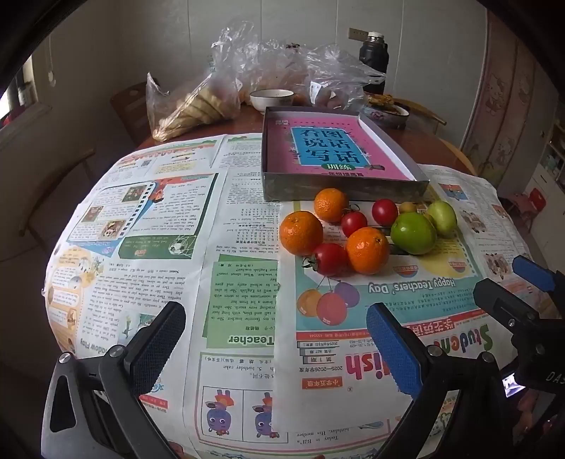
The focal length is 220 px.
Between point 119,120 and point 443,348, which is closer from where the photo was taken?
point 443,348

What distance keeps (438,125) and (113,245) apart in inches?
70.19

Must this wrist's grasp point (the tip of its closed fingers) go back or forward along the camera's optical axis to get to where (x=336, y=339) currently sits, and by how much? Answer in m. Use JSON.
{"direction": "forward", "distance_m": 0.024}

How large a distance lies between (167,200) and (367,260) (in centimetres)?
26.0

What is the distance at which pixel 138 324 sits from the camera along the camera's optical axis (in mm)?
157

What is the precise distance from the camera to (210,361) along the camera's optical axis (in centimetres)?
14.3

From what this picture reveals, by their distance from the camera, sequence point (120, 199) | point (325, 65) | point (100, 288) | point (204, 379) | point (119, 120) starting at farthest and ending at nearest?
point (119, 120), point (325, 65), point (120, 199), point (100, 288), point (204, 379)

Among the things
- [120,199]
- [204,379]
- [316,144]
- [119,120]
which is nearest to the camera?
[204,379]

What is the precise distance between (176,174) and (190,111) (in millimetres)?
213

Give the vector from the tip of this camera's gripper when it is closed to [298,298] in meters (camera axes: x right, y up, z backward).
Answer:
(0.017, -0.014, -0.049)

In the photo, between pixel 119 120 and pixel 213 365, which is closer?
pixel 213 365

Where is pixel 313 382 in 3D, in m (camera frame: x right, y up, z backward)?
(0.025, -0.102, -0.132)

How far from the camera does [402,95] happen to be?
3.188 feet

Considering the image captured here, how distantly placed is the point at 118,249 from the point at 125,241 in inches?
0.54

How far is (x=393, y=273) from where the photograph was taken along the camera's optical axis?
0.193 m

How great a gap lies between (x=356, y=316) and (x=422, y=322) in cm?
6.8

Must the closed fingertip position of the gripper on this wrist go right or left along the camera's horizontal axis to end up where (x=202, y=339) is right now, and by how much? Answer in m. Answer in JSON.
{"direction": "left", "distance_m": 0.060}

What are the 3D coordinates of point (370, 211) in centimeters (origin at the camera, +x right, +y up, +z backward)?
(11.5, 3.7, -25.3)

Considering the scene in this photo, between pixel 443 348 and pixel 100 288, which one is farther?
pixel 100 288

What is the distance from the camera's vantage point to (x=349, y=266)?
19.0cm

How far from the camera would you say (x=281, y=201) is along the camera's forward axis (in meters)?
0.263

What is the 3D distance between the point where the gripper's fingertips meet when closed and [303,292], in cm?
5.7

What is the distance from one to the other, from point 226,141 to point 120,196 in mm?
224

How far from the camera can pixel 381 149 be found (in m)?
0.353

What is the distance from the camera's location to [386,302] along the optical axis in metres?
0.173

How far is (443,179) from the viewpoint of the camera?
32.3cm

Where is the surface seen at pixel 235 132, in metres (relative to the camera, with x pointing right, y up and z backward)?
(-0.091, 0.231, -0.418)
